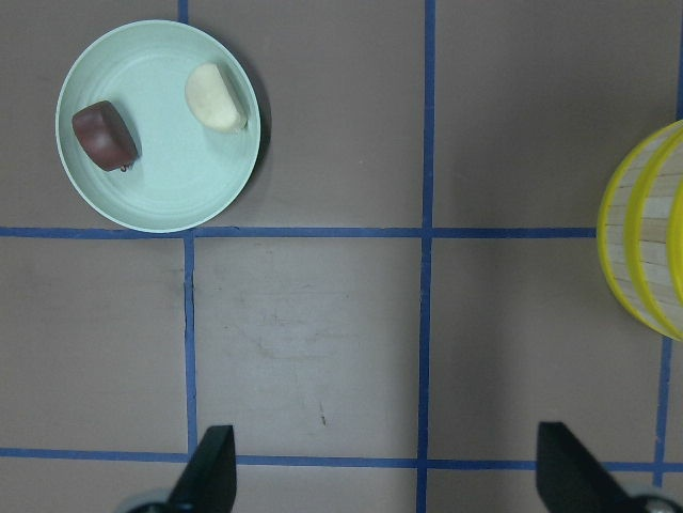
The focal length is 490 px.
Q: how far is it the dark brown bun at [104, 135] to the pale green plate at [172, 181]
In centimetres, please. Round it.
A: 7 cm
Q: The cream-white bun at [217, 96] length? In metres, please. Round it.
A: 0.06 m
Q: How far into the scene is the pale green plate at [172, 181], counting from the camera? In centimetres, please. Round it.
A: 50 cm
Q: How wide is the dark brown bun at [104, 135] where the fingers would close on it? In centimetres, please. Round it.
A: 4 cm
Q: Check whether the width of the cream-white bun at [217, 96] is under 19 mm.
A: nope
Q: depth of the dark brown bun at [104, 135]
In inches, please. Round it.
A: 18 in
